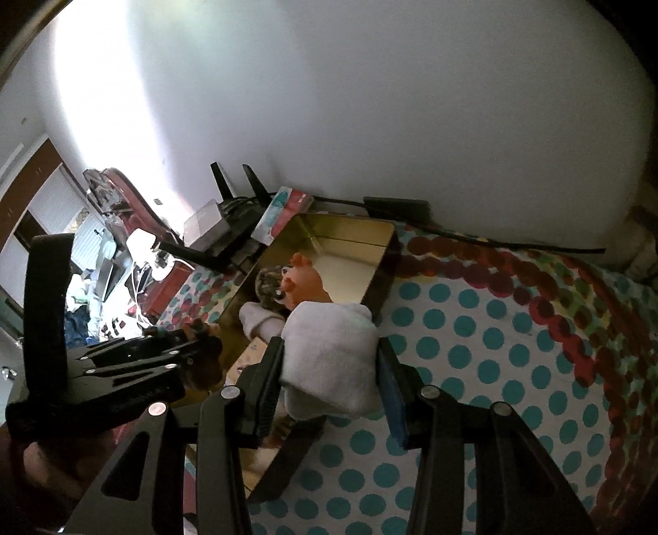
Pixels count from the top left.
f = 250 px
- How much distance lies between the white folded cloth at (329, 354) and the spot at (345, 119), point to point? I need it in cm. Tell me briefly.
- distance from the white folded cloth at (329, 354) to the spot at (345, 119) is roughly 28.6 cm
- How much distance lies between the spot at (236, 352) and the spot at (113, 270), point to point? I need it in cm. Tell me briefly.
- distance from the spot at (236, 352) to the spot at (113, 270) is roughly 142.7 cm
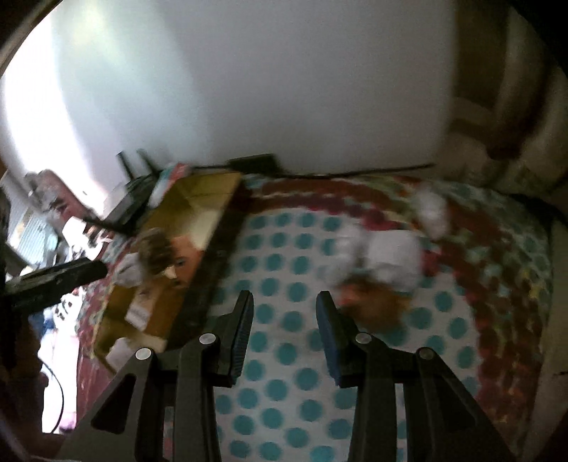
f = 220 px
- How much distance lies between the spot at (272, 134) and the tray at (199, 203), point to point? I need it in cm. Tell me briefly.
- distance from the spot at (272, 134) to the tray at (199, 203) is roughly 17.7 cm
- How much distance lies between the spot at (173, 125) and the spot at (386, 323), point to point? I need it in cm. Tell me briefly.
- distance from the spot at (173, 125) to the spot at (386, 323) is roughly 45.6 cm
